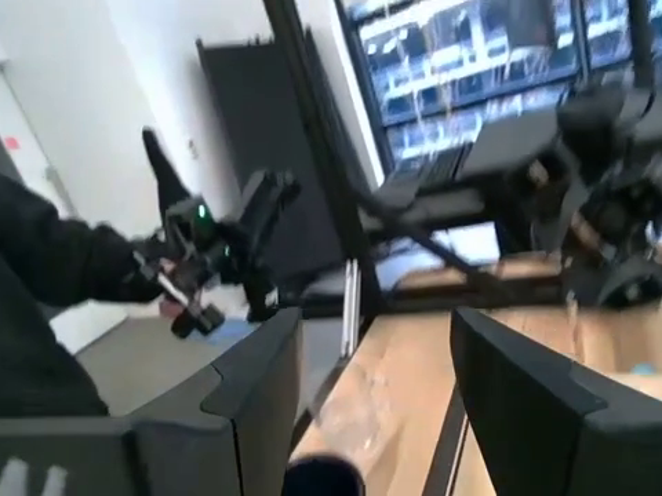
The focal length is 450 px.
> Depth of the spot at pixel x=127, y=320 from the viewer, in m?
3.74 m
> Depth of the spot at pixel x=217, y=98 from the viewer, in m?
3.23 m
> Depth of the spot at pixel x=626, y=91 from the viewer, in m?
0.44 m
